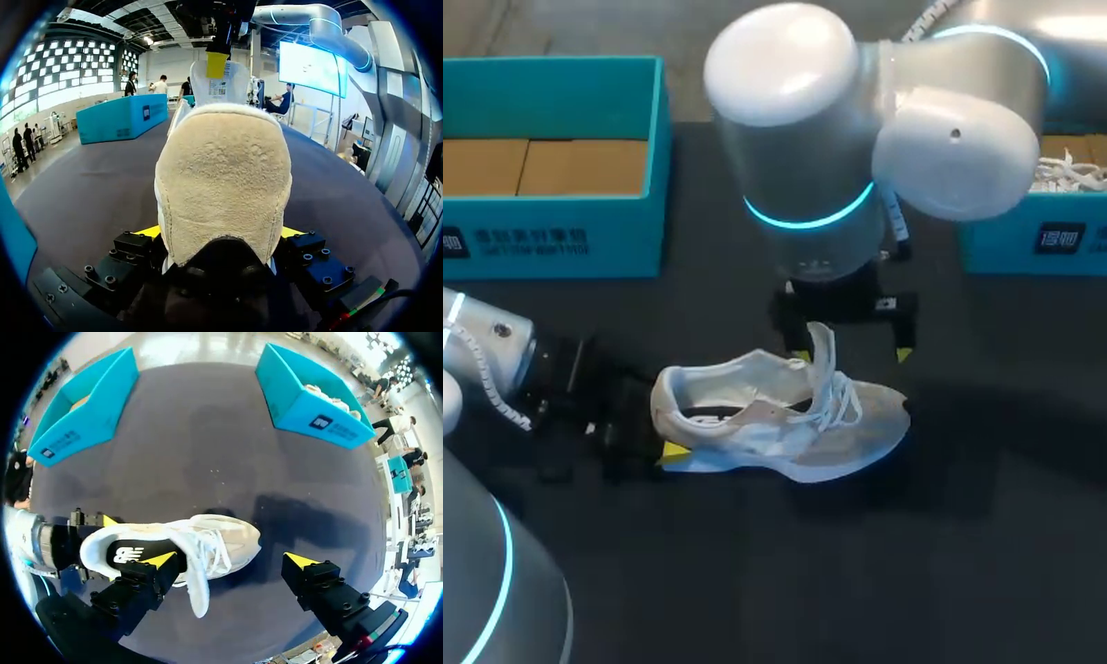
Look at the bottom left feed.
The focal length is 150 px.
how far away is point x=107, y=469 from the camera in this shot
23.1cm.

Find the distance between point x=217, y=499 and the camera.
27.0cm.

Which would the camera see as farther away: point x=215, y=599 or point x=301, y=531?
Point x=301, y=531.

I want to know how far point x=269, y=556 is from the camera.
27.3cm.

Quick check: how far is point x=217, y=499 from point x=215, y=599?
19.8cm.

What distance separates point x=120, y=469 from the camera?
23.8cm.

